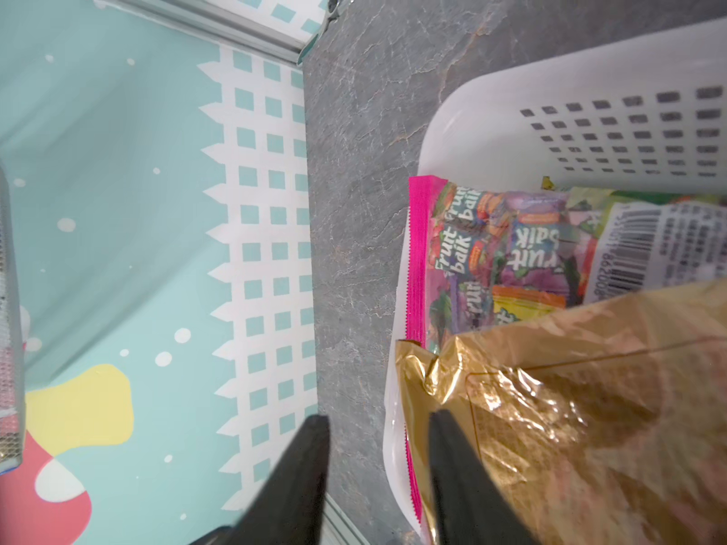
As far as I can tell, the white basket near (492, 93) is 14.9 cm from the camera.
Between the surface at (515, 56) and the surface at (401, 240), the one that comes first in depth is the surface at (515, 56).
Of the surface at (112, 341) and the surface at (199, 406), the one farther from the camera is the surface at (199, 406).
The camera is separated from the surface at (172, 116) by 46.1 cm.
